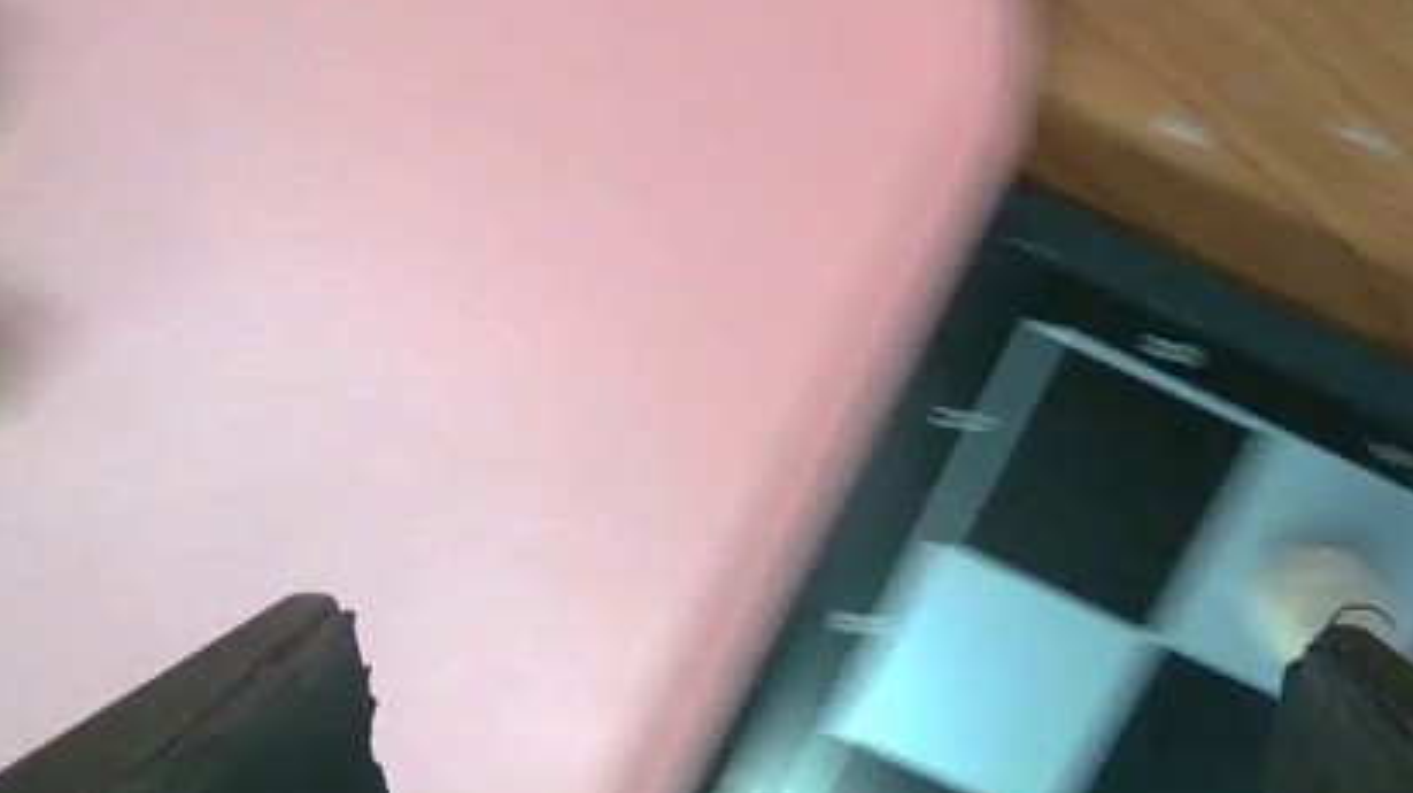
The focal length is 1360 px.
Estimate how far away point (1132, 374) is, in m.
0.173
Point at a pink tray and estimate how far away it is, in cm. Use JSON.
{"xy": [515, 74], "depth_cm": 18.6}
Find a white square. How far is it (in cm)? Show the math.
Position in the image: (997, 691)
Opposite edges: (888, 635), (1109, 740)
Size in the image = sqrt((1109 - 888)^2 + (740 - 635)^2) = 245 px
Physical size: about 3.3 cm
Depth = focal length * physical size / size in the image = 1360 * 3.3 / 245 = 18.3 cm
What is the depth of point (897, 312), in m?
0.180
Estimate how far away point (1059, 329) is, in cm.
17.3
